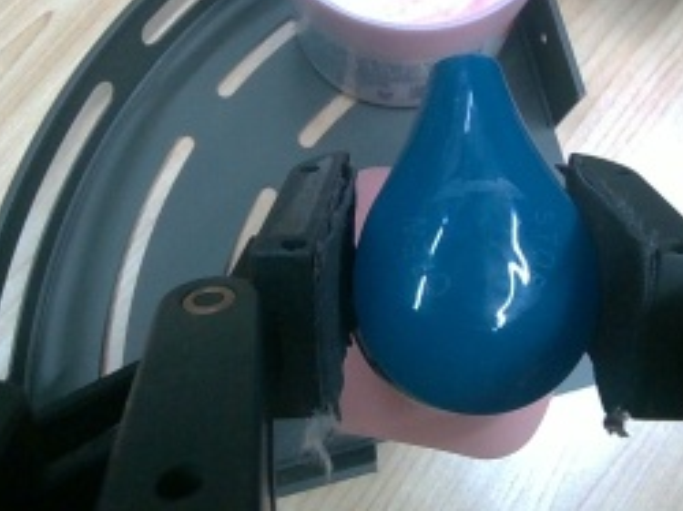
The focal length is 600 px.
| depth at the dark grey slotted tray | 24.3 cm |
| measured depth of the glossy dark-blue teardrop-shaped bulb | 8.6 cm |
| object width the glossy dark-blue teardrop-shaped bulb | 3.7 cm |
